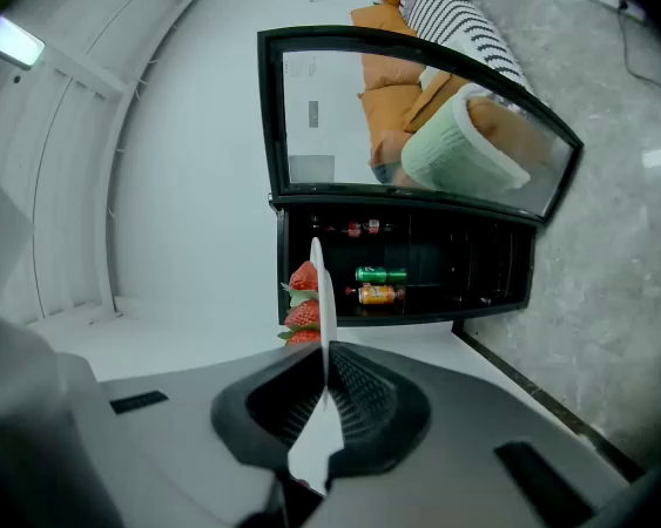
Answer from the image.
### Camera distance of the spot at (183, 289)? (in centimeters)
100.3

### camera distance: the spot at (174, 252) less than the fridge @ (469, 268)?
No

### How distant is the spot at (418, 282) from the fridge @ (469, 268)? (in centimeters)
25.6

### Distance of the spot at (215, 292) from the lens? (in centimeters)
100.9

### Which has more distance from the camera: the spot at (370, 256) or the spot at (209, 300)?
spot at (209, 300)

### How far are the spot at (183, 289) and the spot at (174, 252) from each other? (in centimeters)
25.4

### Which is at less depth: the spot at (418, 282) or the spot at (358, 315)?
spot at (358, 315)

